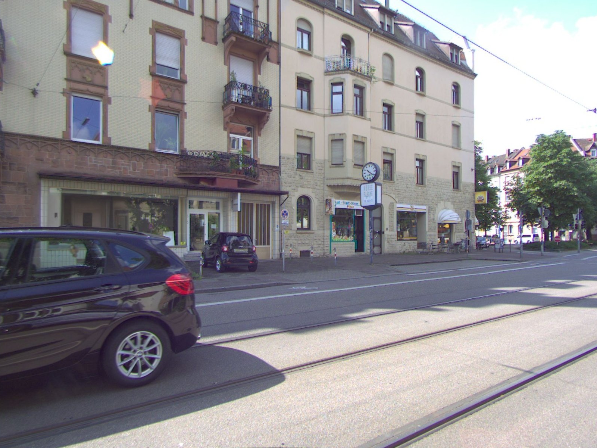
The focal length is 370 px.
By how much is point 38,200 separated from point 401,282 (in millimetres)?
13978

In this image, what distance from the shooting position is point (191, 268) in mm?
4060

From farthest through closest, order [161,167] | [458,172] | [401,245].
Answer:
[458,172] > [401,245] > [161,167]

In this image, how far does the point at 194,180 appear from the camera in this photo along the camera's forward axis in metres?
18.1

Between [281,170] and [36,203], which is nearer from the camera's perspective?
[36,203]

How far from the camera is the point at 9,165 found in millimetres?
13456

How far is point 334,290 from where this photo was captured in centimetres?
996

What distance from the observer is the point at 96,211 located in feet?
50.0

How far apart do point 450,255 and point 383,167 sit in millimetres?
9041

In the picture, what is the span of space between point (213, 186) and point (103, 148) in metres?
5.05

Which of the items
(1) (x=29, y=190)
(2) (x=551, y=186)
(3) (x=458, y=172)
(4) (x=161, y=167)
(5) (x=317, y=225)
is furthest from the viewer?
(2) (x=551, y=186)

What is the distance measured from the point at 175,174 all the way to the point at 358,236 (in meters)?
13.1

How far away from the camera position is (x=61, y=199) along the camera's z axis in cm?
1447

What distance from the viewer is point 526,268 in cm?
1686

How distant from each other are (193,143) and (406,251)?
659 inches

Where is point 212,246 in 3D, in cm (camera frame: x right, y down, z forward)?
(-102, 25, 428)

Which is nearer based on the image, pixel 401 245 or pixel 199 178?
pixel 199 178

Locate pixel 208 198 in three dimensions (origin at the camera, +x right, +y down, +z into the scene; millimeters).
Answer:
(-4757, -1305, 19064)

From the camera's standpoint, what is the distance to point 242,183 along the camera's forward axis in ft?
64.6

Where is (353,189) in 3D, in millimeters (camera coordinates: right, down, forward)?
(3509, -2109, 23995)

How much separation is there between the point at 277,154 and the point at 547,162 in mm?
38100

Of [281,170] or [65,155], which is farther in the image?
[281,170]

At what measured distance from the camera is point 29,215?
45.4 ft
